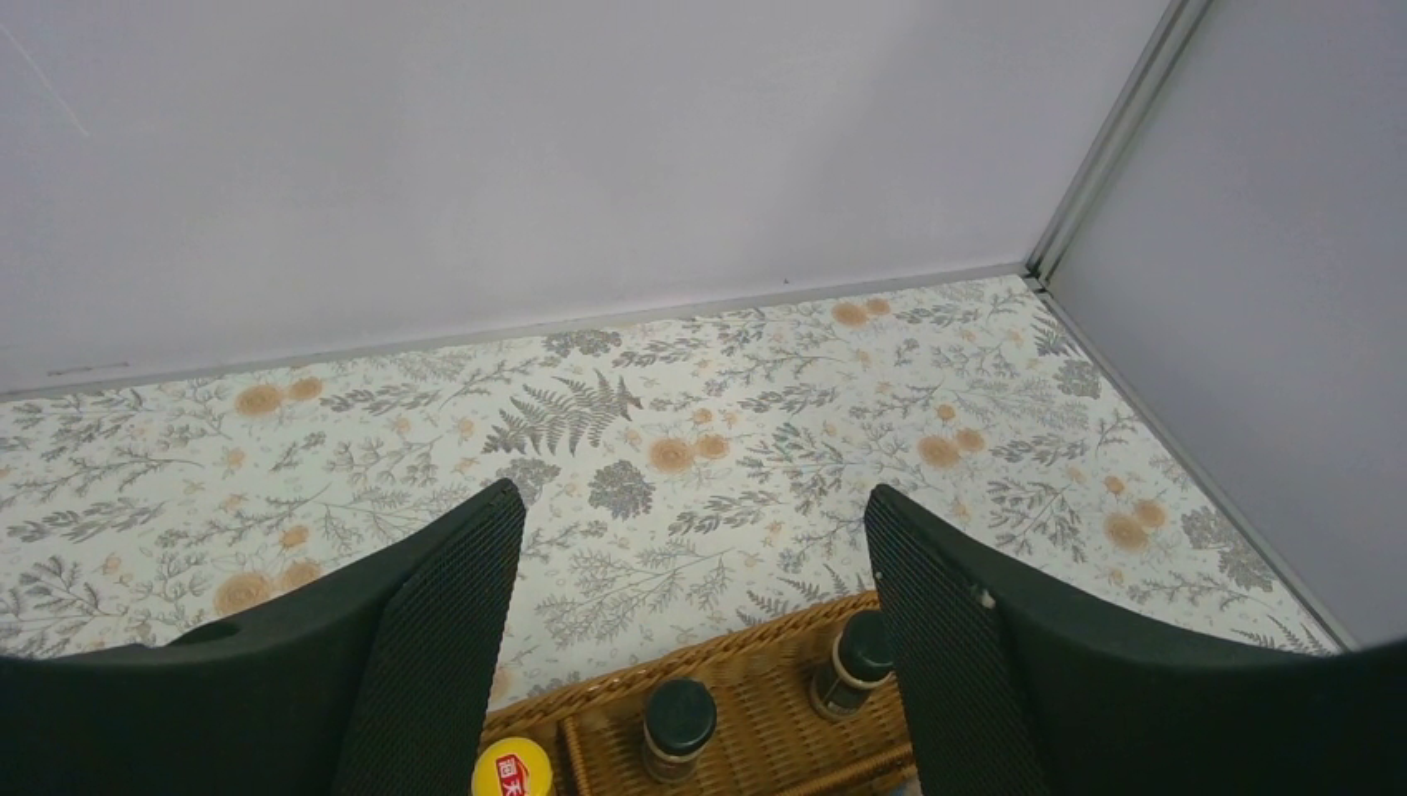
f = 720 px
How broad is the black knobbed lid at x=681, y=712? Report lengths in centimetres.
4.0 cm
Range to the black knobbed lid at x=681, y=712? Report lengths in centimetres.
40.6 cm
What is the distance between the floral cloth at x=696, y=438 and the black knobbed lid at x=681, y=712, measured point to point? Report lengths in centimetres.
31.2 cm
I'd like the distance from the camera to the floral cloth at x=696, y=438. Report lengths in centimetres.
68.3 cm
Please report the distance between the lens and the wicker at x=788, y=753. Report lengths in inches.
19.6 in
